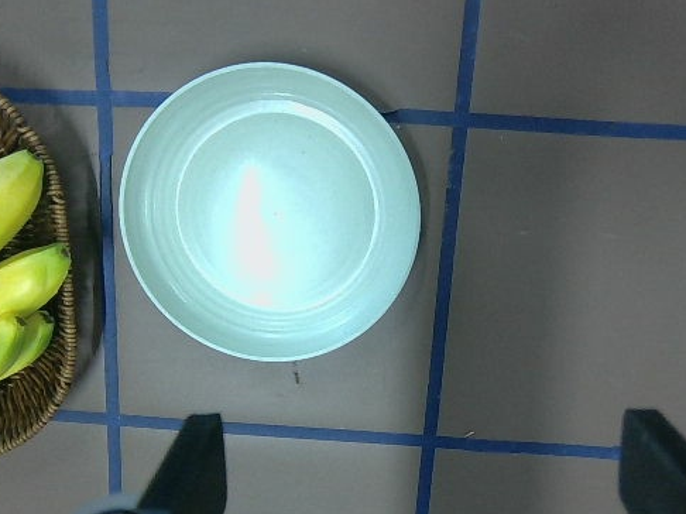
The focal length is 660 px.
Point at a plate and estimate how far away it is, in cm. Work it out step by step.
Position in the image: (270, 194)
Opposite edges: (162, 104), (377, 320)
Apparent span = √((377 - 162)² + (320 - 104)²) = 305 px
Real span ≈ 19.7 cm
Depth = focal length · real span / apparent span = 660 · 19.7 / 305 = 42.6 cm
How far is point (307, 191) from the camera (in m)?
0.445
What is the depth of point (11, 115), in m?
0.404
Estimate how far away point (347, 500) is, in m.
0.511
